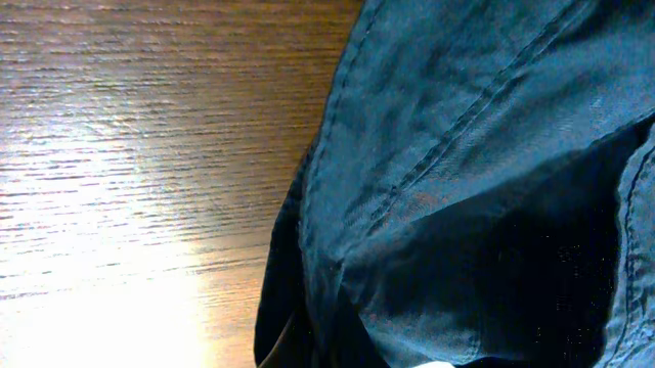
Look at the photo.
point [44, 162] depth (from camera) = 81 millimetres
estimated 3D distance, point [20, 183] to point [222, 75] = 60 millimetres
3D dist point [584, 147] to point [170, 271] = 155 millimetres
depth to point [222, 75] = 76 millimetres
which farther point [170, 271] or point [315, 159] = Point [170, 271]
distance camera to point [319, 334] = 67 millimetres
point [584, 147] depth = 118 millimetres
point [319, 334] ↔ point [315, 159] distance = 46 millimetres
